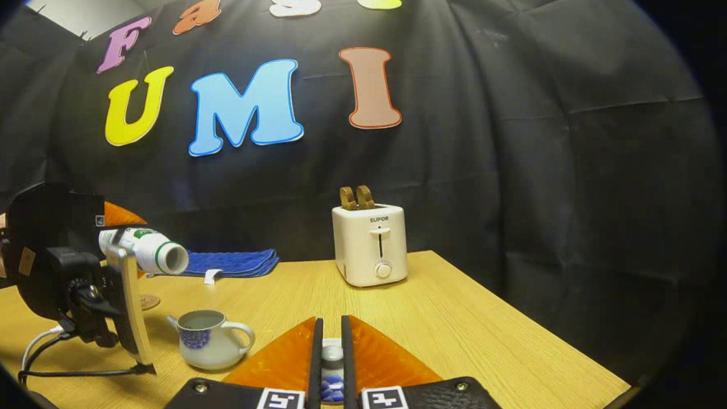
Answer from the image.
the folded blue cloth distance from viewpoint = 60 cm
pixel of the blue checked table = Blue checked table not found
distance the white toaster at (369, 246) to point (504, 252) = 39 cm
